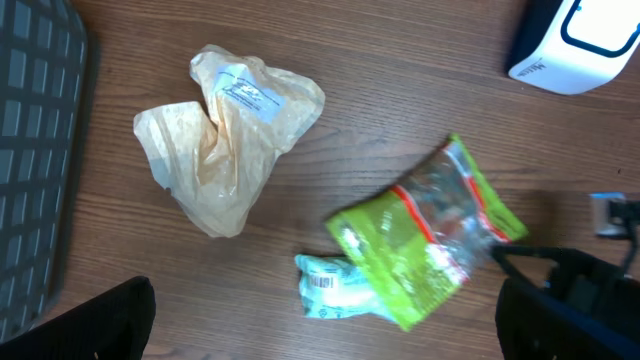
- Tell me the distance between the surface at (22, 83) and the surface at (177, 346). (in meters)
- 0.305 m
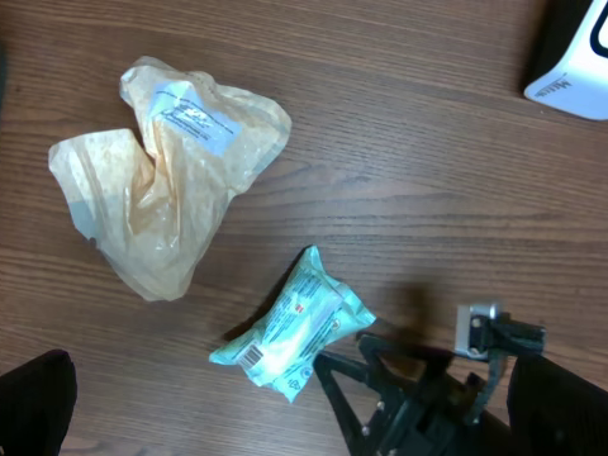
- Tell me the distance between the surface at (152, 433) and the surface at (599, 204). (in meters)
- 0.476 m
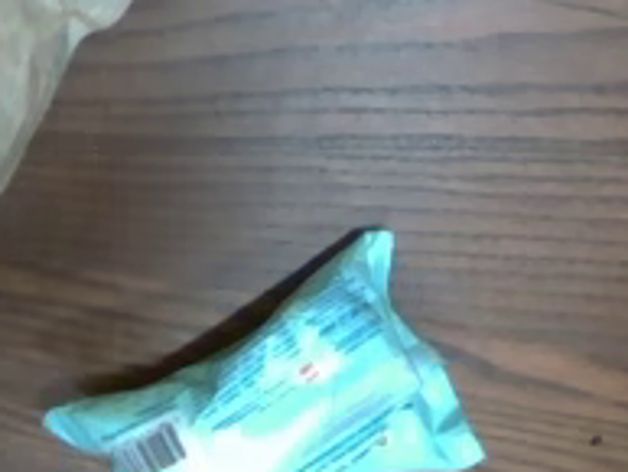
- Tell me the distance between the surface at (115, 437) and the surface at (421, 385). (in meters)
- 0.100 m
